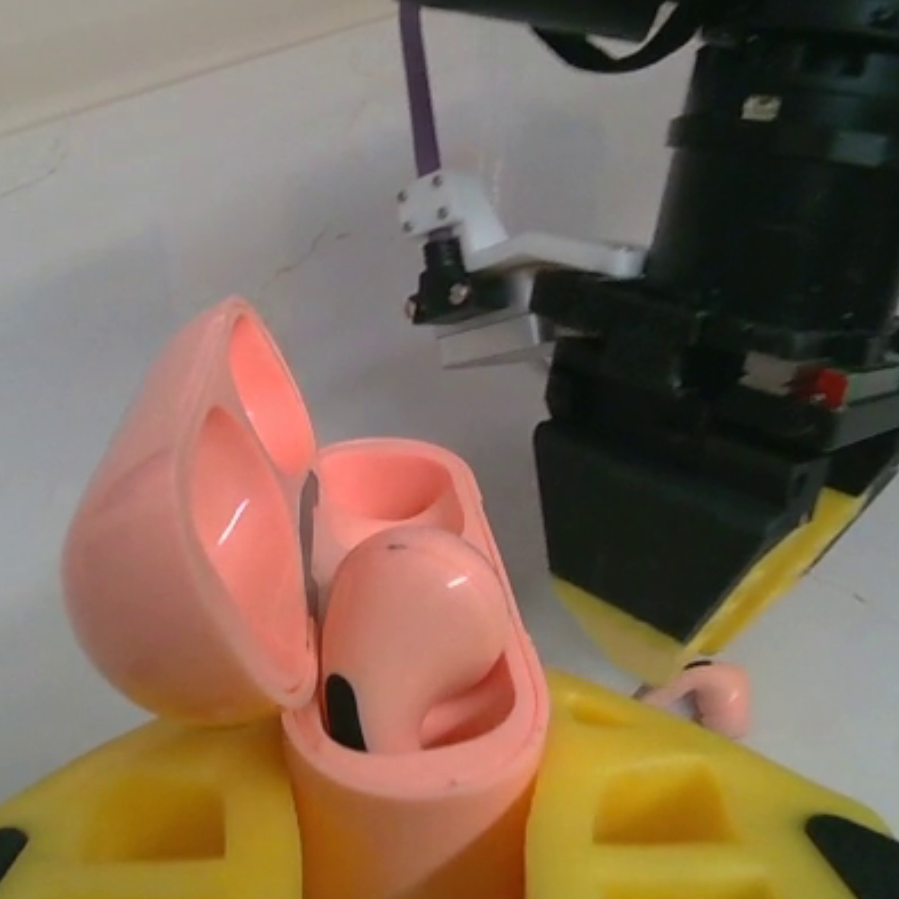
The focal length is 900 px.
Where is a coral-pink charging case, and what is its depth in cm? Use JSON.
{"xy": [188, 598], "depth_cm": 5.8}
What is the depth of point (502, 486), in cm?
32.6
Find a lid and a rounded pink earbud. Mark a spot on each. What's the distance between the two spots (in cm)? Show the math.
Lid: pixel (184, 552), depth ≈ 5.8 cm
Rounded pink earbud: pixel (412, 634), depth ≈ 6.8 cm
Gap across the image ≈ 1.7 cm
Depth gap = 6.8 − 5.8 = 1.0 cm
Straight-line distance = √(gap across the image² + depth gap²) = √(1.7² + 1.0²) = 2.0 cm
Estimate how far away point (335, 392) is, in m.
0.363
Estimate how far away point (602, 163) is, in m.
0.532
